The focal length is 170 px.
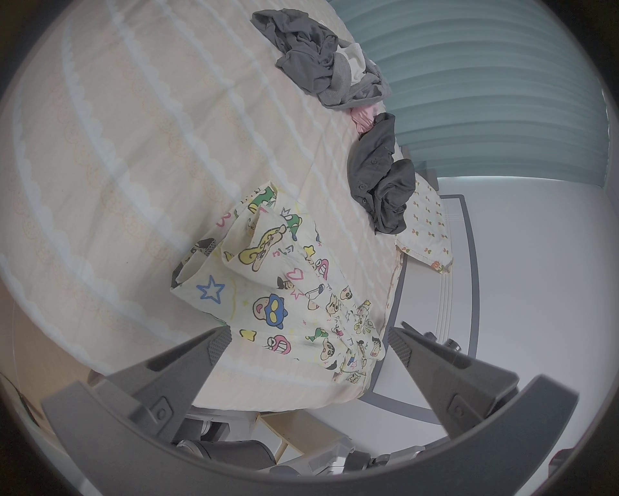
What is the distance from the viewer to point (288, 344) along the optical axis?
0.736 ft

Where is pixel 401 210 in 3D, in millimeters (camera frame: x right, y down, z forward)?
(258, -105, 424)

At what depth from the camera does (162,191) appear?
0.379ft

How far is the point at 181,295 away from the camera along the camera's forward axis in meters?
0.114

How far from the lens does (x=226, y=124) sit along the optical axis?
154 millimetres

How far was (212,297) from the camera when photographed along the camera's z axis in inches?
5.19

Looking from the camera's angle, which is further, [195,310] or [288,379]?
[288,379]

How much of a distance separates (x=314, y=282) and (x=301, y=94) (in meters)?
0.338

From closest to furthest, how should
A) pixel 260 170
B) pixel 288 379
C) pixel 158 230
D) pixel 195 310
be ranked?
1. pixel 158 230
2. pixel 195 310
3. pixel 260 170
4. pixel 288 379

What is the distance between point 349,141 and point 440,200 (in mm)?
1040

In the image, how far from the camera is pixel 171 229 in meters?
0.126

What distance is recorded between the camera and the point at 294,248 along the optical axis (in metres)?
0.178

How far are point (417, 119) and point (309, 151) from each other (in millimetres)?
1358

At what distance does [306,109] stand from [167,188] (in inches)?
10.92

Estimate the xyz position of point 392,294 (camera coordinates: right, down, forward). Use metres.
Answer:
(0.414, 0.226, 0.764)

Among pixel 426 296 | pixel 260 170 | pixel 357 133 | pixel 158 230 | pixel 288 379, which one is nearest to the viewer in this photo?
pixel 158 230

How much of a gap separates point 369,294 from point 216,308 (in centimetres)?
47.2

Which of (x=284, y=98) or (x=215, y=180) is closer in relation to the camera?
(x=215, y=180)

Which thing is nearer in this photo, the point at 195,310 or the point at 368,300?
the point at 195,310

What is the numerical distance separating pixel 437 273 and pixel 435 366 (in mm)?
1020

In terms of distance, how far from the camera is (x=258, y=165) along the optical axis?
0.636 feet

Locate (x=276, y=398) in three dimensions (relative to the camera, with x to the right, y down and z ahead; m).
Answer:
(-0.056, 0.260, 0.228)

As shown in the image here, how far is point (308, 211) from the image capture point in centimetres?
26.4
